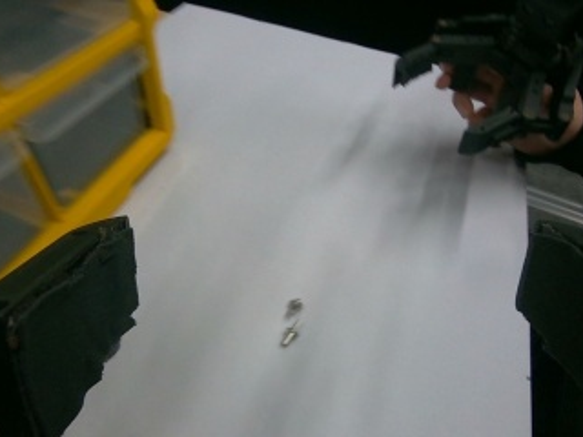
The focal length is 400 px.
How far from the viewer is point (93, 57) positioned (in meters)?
0.250

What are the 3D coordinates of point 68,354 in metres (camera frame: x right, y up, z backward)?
(-0.038, -0.023, -0.067)

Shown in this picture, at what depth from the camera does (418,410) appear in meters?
0.240

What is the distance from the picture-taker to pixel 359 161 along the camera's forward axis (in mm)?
389

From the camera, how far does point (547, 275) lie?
8.2 centimetres

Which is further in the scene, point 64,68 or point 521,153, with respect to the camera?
point 521,153

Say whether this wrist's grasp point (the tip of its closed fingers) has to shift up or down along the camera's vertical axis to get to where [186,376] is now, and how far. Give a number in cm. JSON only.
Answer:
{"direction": "down", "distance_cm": 8.8}

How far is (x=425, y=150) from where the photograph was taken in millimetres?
409

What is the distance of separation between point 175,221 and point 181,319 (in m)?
0.087

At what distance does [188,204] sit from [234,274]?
0.079 metres

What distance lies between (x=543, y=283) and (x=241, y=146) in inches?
13.02

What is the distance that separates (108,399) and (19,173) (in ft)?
0.467

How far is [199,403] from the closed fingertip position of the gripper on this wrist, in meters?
0.165

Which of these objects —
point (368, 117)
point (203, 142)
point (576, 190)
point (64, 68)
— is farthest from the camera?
point (576, 190)

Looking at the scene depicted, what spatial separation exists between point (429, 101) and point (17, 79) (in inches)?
16.32

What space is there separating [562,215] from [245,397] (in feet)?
4.699

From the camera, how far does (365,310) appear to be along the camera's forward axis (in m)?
0.282

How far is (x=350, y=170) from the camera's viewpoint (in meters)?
0.379

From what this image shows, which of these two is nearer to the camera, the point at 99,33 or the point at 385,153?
the point at 99,33

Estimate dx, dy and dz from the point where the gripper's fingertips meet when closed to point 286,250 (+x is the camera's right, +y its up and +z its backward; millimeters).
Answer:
(-13, -17, -195)

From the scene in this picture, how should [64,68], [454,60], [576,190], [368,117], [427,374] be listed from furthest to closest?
[576,190] → [368,117] → [454,60] → [427,374] → [64,68]

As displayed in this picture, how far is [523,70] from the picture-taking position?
293 mm

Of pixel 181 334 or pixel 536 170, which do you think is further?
pixel 536 170

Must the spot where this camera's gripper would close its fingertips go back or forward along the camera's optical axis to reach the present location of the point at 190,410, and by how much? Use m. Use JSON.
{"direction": "forward", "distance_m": 0.112}

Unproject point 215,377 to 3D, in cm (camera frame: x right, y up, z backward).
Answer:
(-4.6, -9.7, -23.9)

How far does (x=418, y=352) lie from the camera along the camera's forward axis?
265 mm

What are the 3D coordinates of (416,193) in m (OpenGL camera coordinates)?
(0.115, 0.023, -0.366)
